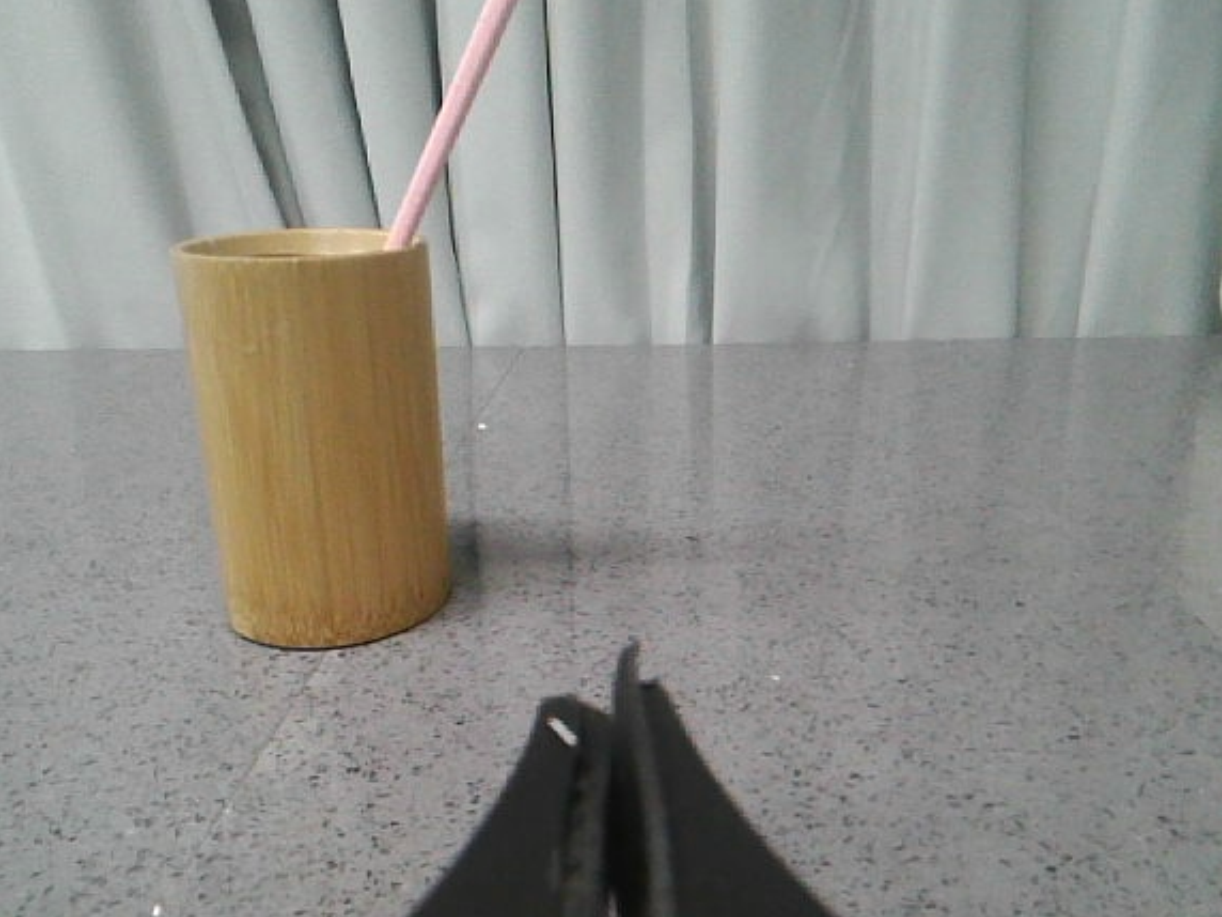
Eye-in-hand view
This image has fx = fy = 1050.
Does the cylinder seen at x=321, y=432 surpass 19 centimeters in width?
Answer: No
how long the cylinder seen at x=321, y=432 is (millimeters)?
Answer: Approx. 151 millimeters
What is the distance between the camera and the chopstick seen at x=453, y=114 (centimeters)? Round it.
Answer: Approx. 32 centimeters
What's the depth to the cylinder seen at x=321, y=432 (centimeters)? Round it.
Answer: Approx. 33 centimeters
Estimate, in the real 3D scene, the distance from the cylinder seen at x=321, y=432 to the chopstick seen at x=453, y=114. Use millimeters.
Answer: Approx. 106 millimeters
